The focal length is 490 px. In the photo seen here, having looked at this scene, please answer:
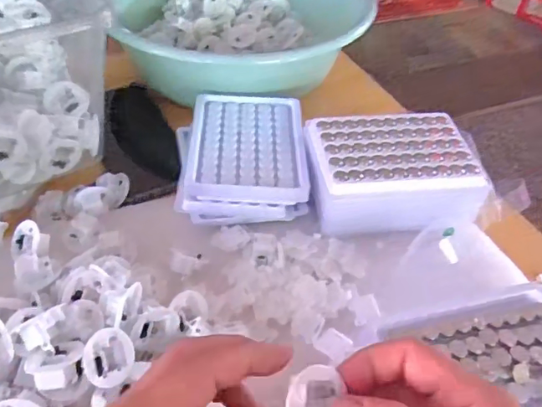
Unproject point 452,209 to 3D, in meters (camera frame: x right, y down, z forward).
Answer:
(0.139, 0.005, 0.386)

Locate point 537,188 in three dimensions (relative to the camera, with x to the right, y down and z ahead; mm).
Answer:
(1356, -75, 2596)

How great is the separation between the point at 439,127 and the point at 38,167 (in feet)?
1.07

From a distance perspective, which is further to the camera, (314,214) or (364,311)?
(314,214)

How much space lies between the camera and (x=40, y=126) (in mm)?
347

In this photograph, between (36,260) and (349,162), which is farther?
(349,162)

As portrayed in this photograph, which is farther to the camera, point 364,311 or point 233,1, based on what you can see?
point 233,1

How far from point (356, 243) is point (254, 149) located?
117 mm

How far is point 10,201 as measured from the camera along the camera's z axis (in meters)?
0.39

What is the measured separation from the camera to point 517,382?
0.30 m

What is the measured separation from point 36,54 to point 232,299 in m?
0.26

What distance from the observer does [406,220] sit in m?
0.38

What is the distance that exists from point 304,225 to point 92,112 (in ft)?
0.64

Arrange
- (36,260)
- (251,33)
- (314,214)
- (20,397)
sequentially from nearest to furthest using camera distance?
(20,397) < (36,260) < (314,214) < (251,33)

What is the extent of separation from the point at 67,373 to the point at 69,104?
0.690 ft

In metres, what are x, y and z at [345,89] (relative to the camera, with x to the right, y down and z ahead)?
(0.094, -0.143, 0.626)

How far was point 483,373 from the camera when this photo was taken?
302 mm

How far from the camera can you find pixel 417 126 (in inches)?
16.90

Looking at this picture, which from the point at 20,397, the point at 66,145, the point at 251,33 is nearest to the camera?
the point at 20,397

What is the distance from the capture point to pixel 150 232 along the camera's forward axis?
401 mm

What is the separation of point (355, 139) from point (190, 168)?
138mm

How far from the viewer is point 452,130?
42.5 centimetres

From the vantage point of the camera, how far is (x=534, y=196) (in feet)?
8.52
